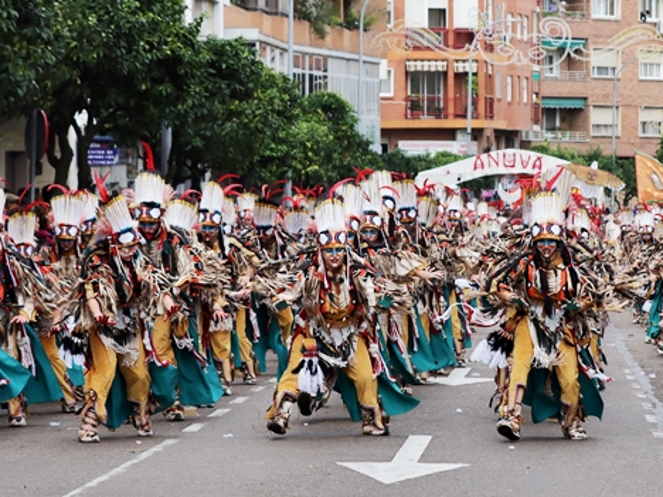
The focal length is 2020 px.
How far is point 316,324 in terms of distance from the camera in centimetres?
1692

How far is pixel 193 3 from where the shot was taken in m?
56.5

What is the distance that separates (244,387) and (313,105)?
103ft

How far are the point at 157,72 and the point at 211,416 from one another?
17.5 metres

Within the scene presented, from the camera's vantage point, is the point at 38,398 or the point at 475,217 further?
the point at 475,217

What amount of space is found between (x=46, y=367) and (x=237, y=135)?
21.5 meters

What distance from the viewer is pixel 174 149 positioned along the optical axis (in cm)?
4190

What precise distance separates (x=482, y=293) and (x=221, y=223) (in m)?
6.55

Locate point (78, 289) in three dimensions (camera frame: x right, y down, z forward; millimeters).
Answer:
(-2101, 342, 16953)

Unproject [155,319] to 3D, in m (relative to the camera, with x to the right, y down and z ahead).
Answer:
(-1.49, 0.60, 17.23)

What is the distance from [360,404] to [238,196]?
960 cm

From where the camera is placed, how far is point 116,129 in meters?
37.2

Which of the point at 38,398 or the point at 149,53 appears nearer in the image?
the point at 38,398

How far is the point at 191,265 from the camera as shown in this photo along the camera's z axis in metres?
18.1

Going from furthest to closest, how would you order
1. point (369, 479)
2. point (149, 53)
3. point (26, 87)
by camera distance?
1. point (149, 53)
2. point (26, 87)
3. point (369, 479)

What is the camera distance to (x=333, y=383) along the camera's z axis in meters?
17.2

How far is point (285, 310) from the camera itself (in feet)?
75.3

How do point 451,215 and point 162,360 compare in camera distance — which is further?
point 451,215

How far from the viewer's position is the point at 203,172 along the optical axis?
4385 cm

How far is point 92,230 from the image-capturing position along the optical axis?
61.8 feet

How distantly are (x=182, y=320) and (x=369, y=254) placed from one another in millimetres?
1888

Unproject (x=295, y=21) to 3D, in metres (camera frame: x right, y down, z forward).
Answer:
(-1.20, -7.55, 67.54)

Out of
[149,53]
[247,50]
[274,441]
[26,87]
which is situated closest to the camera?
[274,441]
